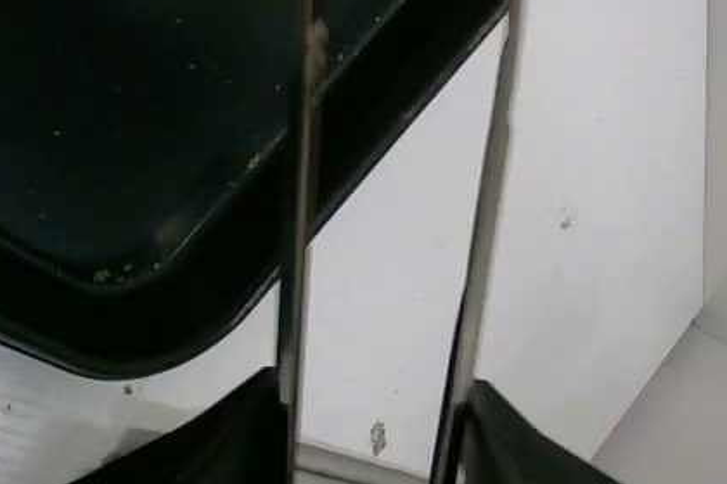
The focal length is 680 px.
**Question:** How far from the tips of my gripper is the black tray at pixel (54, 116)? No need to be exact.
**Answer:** 10 cm.

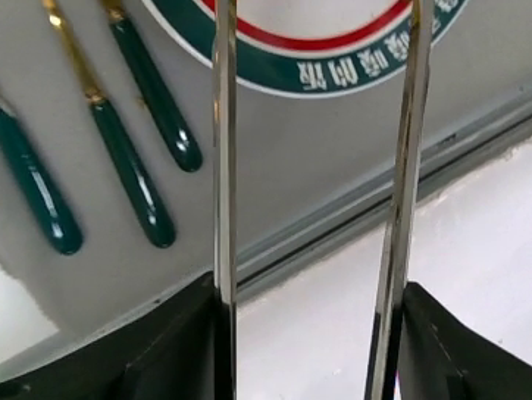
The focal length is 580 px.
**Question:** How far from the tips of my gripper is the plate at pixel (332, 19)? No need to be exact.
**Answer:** 19 cm.

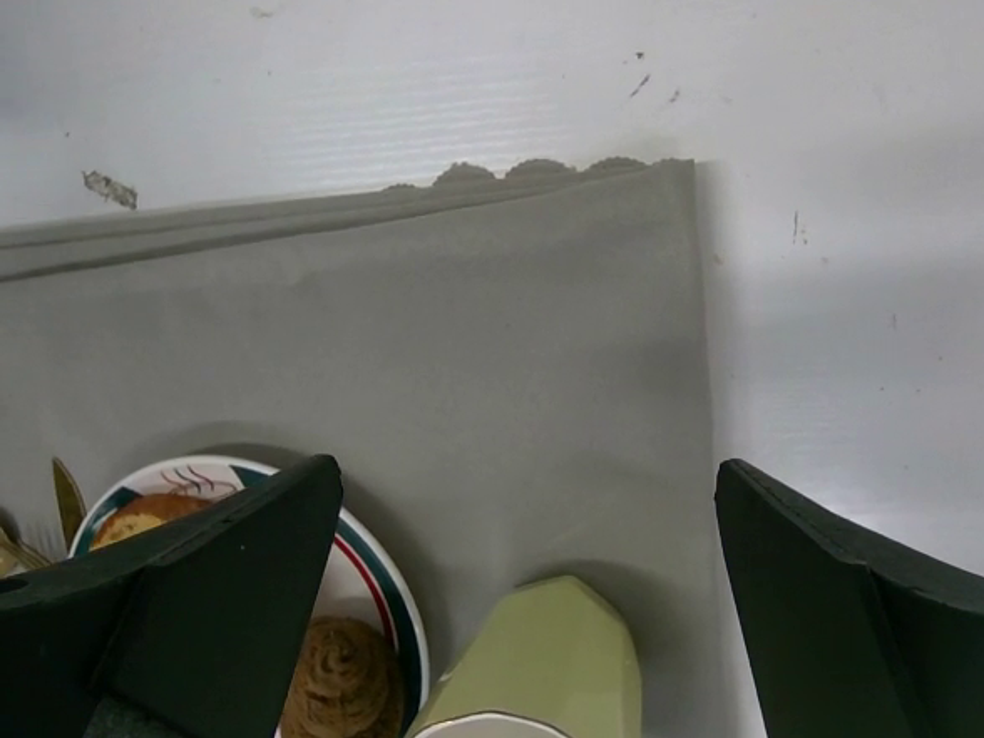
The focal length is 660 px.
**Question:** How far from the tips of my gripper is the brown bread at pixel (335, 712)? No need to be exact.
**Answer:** 19 cm.

